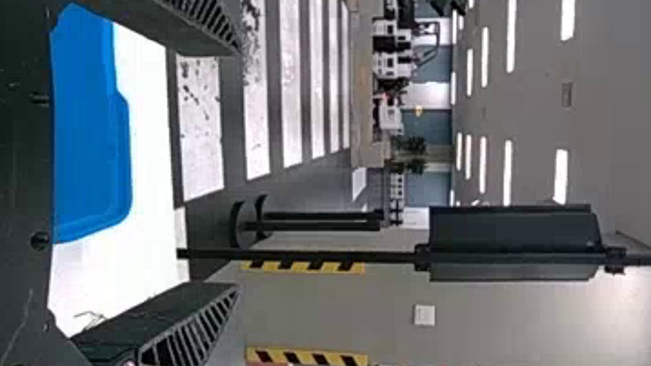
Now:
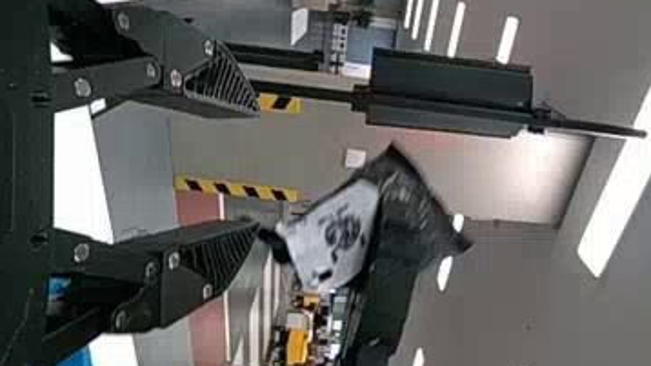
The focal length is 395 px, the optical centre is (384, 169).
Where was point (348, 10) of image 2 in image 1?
[402, 160]
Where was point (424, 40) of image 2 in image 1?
[478, 180]
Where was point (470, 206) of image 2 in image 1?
[562, 360]
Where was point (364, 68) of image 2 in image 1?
[424, 211]
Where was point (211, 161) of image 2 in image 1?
[281, 329]
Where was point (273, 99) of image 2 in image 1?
[336, 265]
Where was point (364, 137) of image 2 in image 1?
[432, 292]
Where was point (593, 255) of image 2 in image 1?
out of view
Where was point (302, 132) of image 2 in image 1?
[368, 291]
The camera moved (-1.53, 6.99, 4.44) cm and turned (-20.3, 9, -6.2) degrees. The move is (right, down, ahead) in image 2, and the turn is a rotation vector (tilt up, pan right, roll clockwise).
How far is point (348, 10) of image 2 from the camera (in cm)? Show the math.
Same point in image 1: (402, 160)
Lens distortion: small
Corrected for the turn = (402, 160) rotated by (20.3, -9, 6.2) degrees = (347, 11)
Disparity in x = 347 - 348 = -1 px, too small to triangulate
Depth by eye ≈ 1080.6 cm
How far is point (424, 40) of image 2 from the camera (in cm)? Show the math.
Same point in image 1: (478, 180)
Lens distortion: small
Corrected for the turn = (478, 180) rotated by (20.3, -9, 6.2) degrees = (423, 44)
Disparity in y = 44 - 40 = 4 px, too small to triangulate
Depth by eye ≈ 865.4 cm
